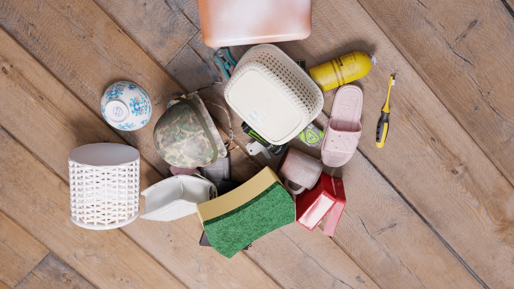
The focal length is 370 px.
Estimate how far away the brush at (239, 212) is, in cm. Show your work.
Edges: (206, 237), (288, 192)
Actual span across the line of sight ≈ 26.0 cm
Span in the image = √((288 - 206)² + (237 - 192)²) = 94 px
Distance from the camera = focal length · actual span / span in the image = 370 · 26.0 / 94 = 102.3 cm
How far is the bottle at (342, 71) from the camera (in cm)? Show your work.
Edges: (313, 80), (374, 56)
Actual span across the line of sight ≈ 17.0 cm
Span in the image = √((374 - 313)² + (80 - 56)²) = 66 px
Distance from the camera = focal length · actual span / span in the image = 370 · 17.0 / 66 = 95.3 cm
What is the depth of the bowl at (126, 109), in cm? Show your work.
Edges: (100, 105), (152, 105)
Actual span across the line of sight ≈ 14.3 cm
Span in the image = 152 - 100 = 52 px
Distance from the camera = focal length · actual span / span in the image = 370 · 14.3 / 52 = 101.8 cm
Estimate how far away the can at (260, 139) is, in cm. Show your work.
Edges: (241, 125), (286, 148)
Actual span across the line of sight ≈ 14.2 cm
Span in the image = √((286 - 241)² + (148 - 125)²) = 51 px
Distance from the camera = focal length · actual span / span in the image = 370 · 14.2 / 51 = 103.0 cm
